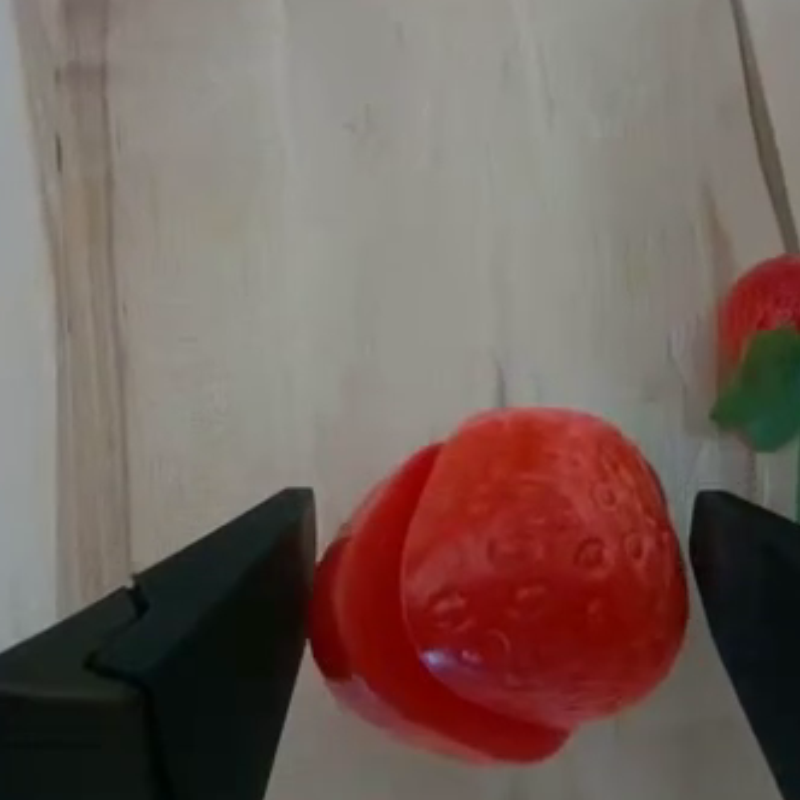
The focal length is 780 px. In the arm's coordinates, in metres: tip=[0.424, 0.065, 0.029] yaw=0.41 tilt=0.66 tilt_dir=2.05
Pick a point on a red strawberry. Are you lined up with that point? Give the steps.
Red strawberry: at (502, 581)
Spot straight below the gripper: (507, 522)
Gap right in the image ≈ -0.001 m
Gap up in the image ≈ -0.009 m
Image right, in the arm's axes = (cos(yaw), sin(yaw)) = (cos(0.41), sin(0.41)) = (0.917, 0.399)
Image up, in the arm's axes = (-sin(yaw), cos(yaw)) = (-0.399, 0.917)
Move = gap right × image right + gap up × image up = -0.001 × (0.917, 0.399) + (-0.009) × (-0.399, 0.917) = (0.003, -0.009) m
New position = tip + move = (0.424, 0.065) + (0.003, -0.009) = (0.427, 0.056) m
Distance to move = √(0.003² + (-0.009)²) = 0.009 m
Lined up (within 0.02 m)? 0.009 < 0.02, so yes
